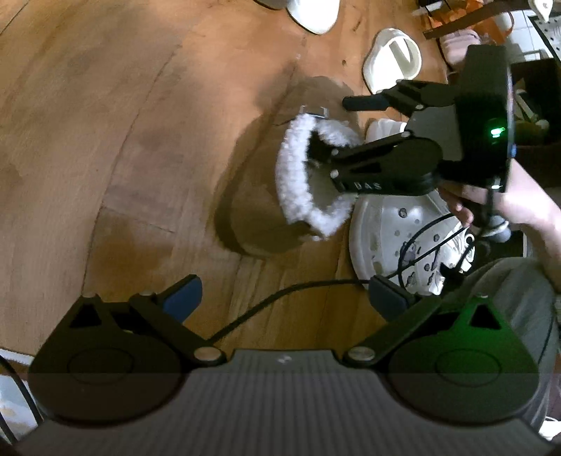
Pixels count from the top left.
closer one (the white perforated clog located at (396, 239), the sneaker located at (452, 253)) = white perforated clog
pixel (248, 95) depth estimate (inches) = 10.0
deeper of pixel (376, 18) and pixel (237, 326) = pixel (376, 18)
true distance the sneaker located at (452, 253) to the white perforated clog located at (396, 239) (inches) = 7.9
more distant: pixel (186, 78) or pixel (64, 151) = pixel (186, 78)
distance pixel (376, 18) to pixel (248, 95) (inches) = 19.5
